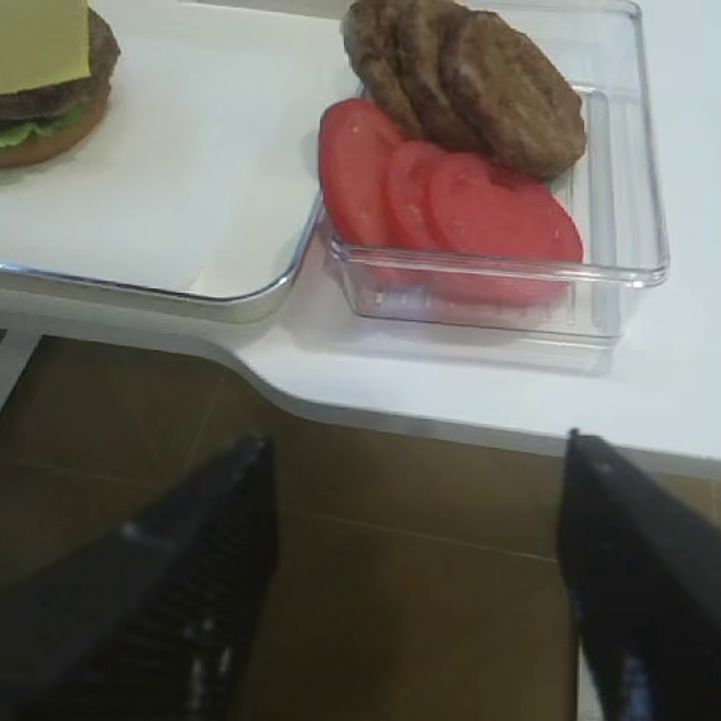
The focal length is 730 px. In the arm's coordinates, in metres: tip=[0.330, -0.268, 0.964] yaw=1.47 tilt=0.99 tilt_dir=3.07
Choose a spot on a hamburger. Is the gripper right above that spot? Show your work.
Hamburger: at (29, 119)
Where the gripper would land: (438, 699)
Gap right in the image ≈ -0.192 m
Gap up in the image ≈ 0.251 m
Image right, in the arm's axes = (cos(yaw), sin(yaw)) = (cos(1.47), sin(1.47)) = (0.101, 0.995)
Image up, in the arm's axes = (-sin(yaw), cos(yaw)) = (-0.995, 0.101)
Move = gap right * image right + gap up * image up = -0.192 * (0.101, 0.995) + 0.251 * (-0.995, 0.101) = (-0.269, -0.166) m
New position = tip + move = (0.330, -0.268) + (-0.269, -0.166) = (0.061, -0.434) m
Distance to move = sqrt((-0.269)^2 + (-0.166)^2) = 0.316 m
Lined up (within 0.02 m)? 0.316 >= 0.02, so no
